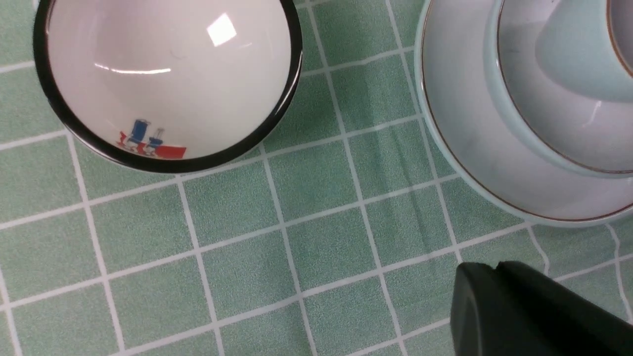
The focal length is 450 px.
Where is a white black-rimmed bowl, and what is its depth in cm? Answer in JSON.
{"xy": [162, 73], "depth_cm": 22.3}
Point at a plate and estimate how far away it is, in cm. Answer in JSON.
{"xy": [460, 162], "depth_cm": 24.7}
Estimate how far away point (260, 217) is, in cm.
24.5
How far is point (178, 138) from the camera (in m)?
0.209
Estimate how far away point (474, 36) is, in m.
0.264
